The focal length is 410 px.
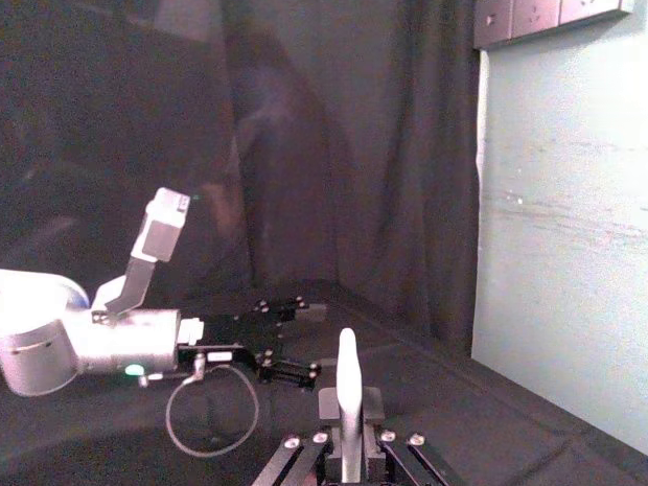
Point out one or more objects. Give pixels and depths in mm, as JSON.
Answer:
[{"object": "spoon", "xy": [348, 387], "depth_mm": 146}]

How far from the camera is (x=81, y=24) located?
657 millimetres

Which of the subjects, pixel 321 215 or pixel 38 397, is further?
pixel 321 215

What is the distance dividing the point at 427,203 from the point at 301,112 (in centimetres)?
32.7

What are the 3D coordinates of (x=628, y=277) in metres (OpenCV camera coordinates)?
(0.488, 0.055, 0.657)

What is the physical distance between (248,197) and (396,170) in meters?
0.32

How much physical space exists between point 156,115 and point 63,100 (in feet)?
0.47

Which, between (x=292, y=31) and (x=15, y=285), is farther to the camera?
(x=292, y=31)

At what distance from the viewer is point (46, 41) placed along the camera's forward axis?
2.131ft

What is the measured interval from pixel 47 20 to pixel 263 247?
52.6 centimetres

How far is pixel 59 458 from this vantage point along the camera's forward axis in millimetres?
406

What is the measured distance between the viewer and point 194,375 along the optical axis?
36.6 centimetres

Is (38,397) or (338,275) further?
(338,275)

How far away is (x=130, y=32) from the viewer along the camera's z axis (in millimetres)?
680

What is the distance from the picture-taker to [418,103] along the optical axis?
84.1 centimetres

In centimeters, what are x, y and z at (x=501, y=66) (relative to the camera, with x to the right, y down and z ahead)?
(34.7, -34.6, 80.6)

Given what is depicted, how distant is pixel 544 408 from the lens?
0.46m

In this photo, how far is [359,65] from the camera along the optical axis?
0.81 m
